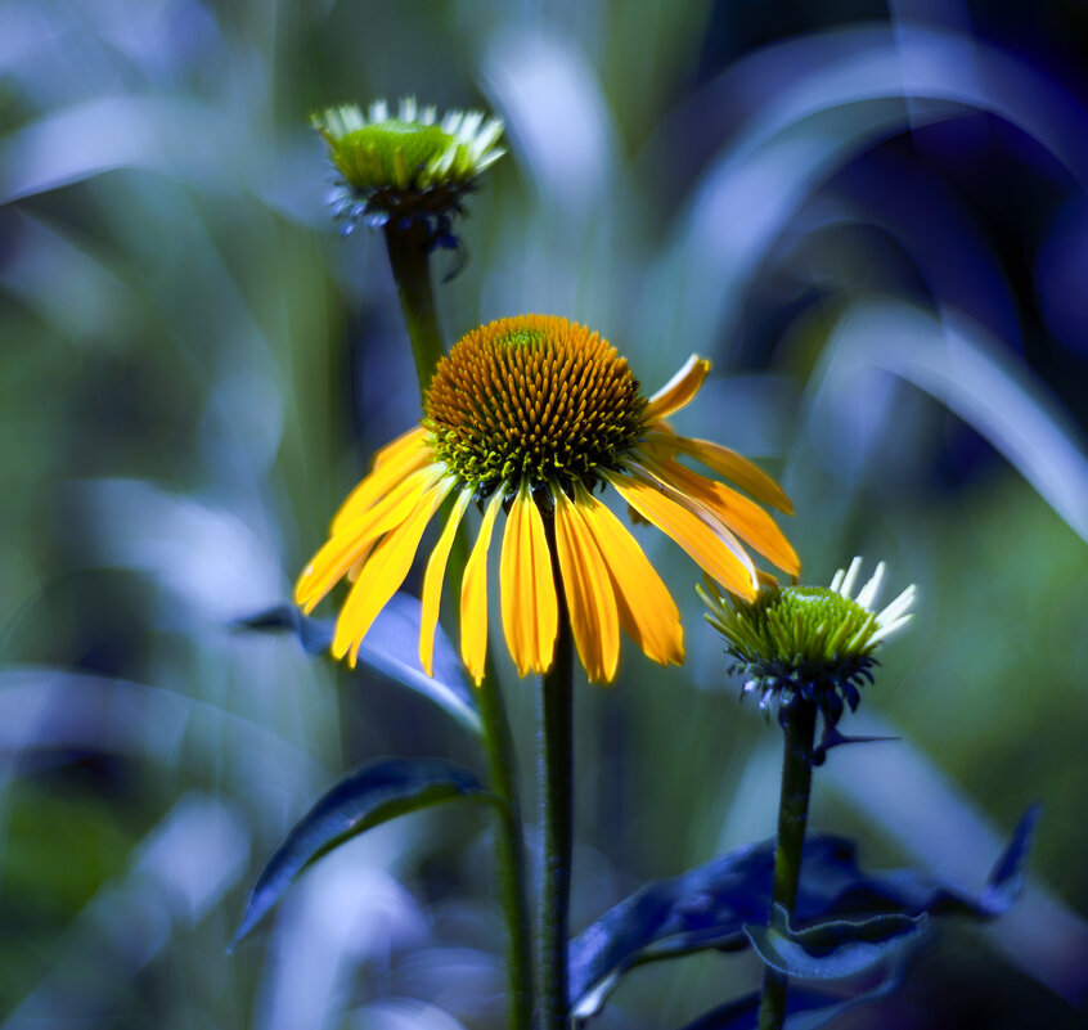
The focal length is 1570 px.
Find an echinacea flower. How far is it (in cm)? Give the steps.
Pixel: (545, 481)
Opposite edges: (333, 524), (773, 481)
Span in the image = sqrt((773 - 333)^2 + (524 - 481)^2) = 442 px
Actual span ≈ 6.7 cm
Distance = focal length * actual span / span in the image = 1570 * 6.7 / 442 = 23.8 cm
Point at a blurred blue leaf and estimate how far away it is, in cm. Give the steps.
Pixel: (746, 903)
Opposite edges: (572, 945), (1024, 853)
Span in the image = sqrt((1024 - 572)^2 + (945 - 853)^2) = 461 px
Actual span ≈ 7.3 cm
Distance = focal length * actual span / span in the image = 1570 * 7.3 / 461 = 24.9 cm
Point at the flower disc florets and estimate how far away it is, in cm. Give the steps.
Pixel: (533, 405)
Opposite edges: (425, 408), (646, 403)
Span in the image = sqrt((646 - 425)^2 + (408 - 403)^2) = 221 px
Actual span ≈ 3.4 cm
Distance = focal length * actual span / span in the image = 1570 * 3.4 / 221 = 24.2 cm
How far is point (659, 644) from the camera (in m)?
0.22
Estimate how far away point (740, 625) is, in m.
0.23
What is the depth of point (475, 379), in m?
0.24
